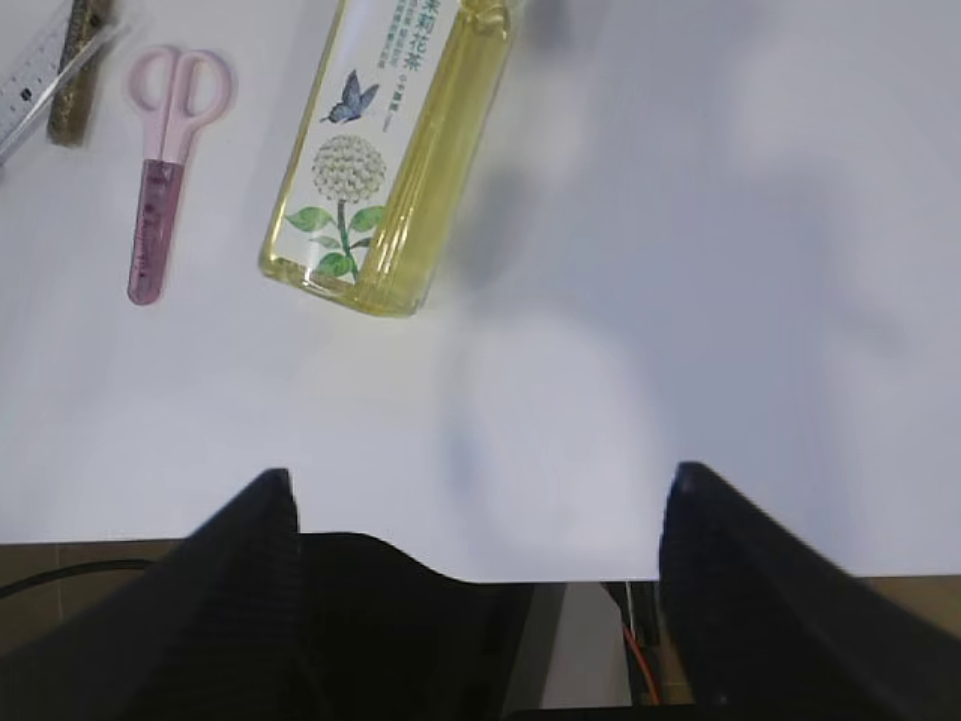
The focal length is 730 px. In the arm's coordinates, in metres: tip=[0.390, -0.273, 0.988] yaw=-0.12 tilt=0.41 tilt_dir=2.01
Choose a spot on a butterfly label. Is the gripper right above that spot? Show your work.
Butterfly label: at (371, 89)
Going straight down, the gripper lands at: (572, 355)
Offset right in the picture ≈ -0.071 m
Offset up in the picture ≈ 0.102 m
Picture right, in the arm's axes = (cos(yaw), sin(yaw)) = (cos(-0.12), sin(-0.12)) = (0.993, -0.120)
Picture up, in the arm's axes = (-sin(yaw), cos(yaw)) = (0.120, 0.993)
Move = offset right × picture right + offset up × picture up = -0.071 × (0.993, -0.120) + 0.102 × (0.120, 0.993) = (-0.058, 0.110) m
Goal = tip + move = (0.390, -0.273) + (-0.058, 0.110) = (0.332, -0.163) m
Distance to move = √((-0.058)² + 0.110²) = 0.124 m
Lined up (within 0.02 m)? 0.124 ≥ 0.02, so no
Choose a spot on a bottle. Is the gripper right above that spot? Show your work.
Bottle: at (409, 74)
Going straight down, the gripper lands at: (572, 355)
Offset right in the picture ≈ -0.056 m
Offset up in the picture ≈ 0.108 m
Picture right, in the arm's axes = (cos(yaw), sin(yaw)) = (cos(-0.12), sin(-0.12)) = (0.993, -0.120)
Picture up, in the arm's axes = (-sin(yaw), cos(yaw)) = (0.120, 0.993)
Move = offset right × picture right + offset up × picture up = -0.056 × (0.993, -0.120) + 0.108 × (0.120, 0.993) = (-0.043, 0.114) m
Goal = tip + move = (0.390, -0.273) + (-0.043, 0.114) = (0.347, -0.159) m
Distance to move = √((-0.043)² + 0.114²) = 0.122 m
Lined up (within 0.02 m)? 0.122 ≥ 0.02, so no
